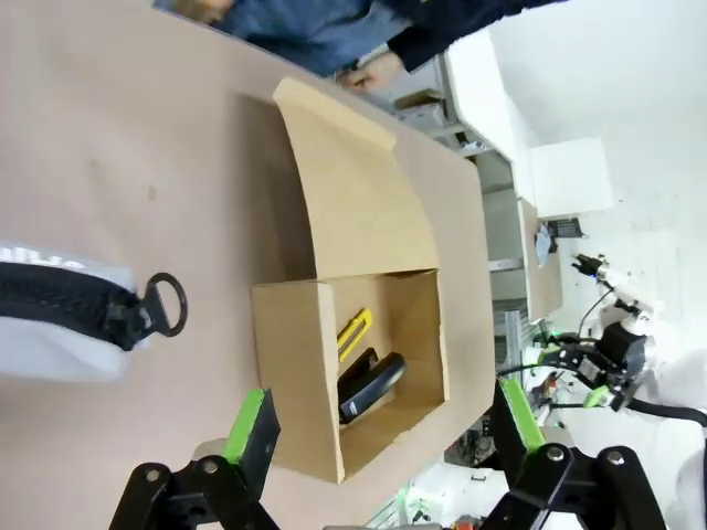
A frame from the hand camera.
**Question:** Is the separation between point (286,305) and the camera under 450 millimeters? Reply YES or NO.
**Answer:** YES

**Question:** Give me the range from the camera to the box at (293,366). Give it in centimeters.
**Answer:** 34.2 centimeters

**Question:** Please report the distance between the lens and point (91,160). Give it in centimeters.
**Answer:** 25.1 centimeters

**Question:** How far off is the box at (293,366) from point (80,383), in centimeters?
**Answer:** 18.0 centimeters

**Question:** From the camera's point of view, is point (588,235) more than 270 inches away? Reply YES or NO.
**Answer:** NO

